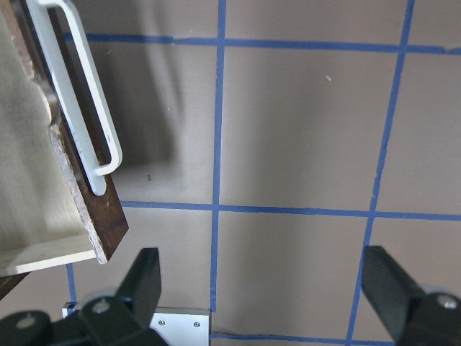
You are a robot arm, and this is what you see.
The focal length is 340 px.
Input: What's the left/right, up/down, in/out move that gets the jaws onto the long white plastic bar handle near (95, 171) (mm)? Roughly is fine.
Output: left: 153 mm, up: 3 mm and forward: 171 mm
